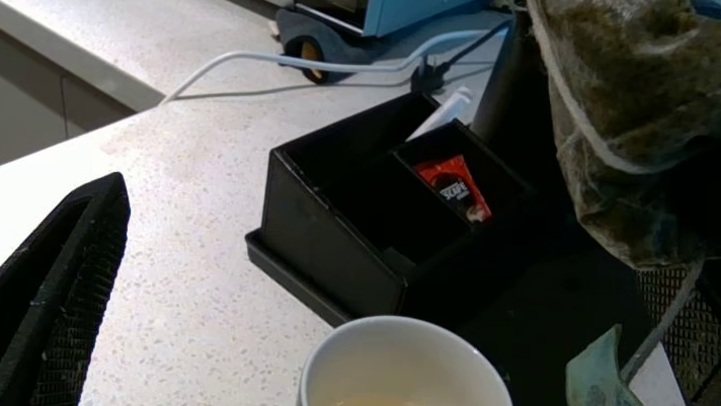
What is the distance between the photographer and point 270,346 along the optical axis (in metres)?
0.409

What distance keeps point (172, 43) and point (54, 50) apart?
13.5 centimetres

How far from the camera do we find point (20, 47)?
0.811 metres

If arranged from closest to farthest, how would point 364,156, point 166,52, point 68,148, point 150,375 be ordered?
point 150,375, point 364,156, point 68,148, point 166,52

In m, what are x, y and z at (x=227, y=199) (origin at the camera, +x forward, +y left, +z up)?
(0.521, 0.106, 0.003)

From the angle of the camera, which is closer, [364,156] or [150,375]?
[150,375]

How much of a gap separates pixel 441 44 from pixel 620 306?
0.442m

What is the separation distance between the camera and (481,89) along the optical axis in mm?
772

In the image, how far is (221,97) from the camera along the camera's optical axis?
0.650 m

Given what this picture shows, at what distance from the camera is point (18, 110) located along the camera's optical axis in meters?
0.884

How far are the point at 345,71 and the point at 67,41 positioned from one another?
307mm

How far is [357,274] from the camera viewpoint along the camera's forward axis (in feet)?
1.319

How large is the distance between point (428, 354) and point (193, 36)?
0.562 metres

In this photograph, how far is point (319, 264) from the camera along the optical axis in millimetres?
423

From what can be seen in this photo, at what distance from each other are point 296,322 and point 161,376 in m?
0.094

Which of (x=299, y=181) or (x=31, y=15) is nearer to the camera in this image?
(x=299, y=181)

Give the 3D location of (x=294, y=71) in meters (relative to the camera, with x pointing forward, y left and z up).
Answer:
(0.722, 0.073, 0.144)

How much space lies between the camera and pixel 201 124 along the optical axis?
605 mm

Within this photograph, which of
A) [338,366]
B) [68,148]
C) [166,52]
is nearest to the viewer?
[338,366]

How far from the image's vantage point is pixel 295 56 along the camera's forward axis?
72.3 cm

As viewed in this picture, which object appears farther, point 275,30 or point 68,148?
point 275,30

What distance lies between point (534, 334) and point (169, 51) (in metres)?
0.492

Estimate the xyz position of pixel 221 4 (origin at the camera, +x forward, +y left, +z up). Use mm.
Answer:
(846, 179, 255)
